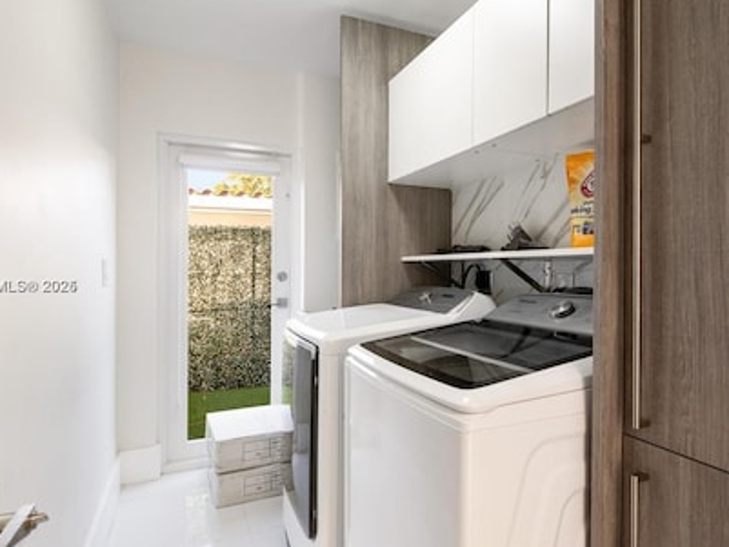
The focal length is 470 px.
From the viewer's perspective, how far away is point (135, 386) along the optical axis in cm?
306

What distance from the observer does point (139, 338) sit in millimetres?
3091

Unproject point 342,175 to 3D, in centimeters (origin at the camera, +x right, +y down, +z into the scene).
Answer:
(-9, -50, 246)

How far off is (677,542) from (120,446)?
3065mm

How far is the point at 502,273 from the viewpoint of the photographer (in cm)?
217

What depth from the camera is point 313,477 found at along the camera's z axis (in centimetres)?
165

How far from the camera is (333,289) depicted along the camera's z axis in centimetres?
331

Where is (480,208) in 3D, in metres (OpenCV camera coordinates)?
(0.62, -0.34, 2.39)

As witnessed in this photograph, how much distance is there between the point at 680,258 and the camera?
0.75 meters

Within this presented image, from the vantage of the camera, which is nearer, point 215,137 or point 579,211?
point 579,211

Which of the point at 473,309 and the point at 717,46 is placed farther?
the point at 473,309

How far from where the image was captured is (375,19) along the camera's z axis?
2538 mm

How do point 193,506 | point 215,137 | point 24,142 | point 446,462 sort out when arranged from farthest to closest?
point 215,137 → point 193,506 → point 24,142 → point 446,462

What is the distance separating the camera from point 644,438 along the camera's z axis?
803 millimetres

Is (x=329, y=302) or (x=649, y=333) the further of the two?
(x=329, y=302)

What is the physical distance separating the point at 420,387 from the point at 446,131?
1.24 m

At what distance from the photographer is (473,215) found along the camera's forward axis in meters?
2.45

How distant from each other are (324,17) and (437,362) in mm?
2140

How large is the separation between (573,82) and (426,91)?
94cm

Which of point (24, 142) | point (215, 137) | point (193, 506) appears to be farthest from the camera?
point (215, 137)

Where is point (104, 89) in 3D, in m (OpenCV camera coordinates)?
(-1.26, -0.91, 2.56)

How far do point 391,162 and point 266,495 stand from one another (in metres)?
1.97

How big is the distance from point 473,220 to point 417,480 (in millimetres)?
1670
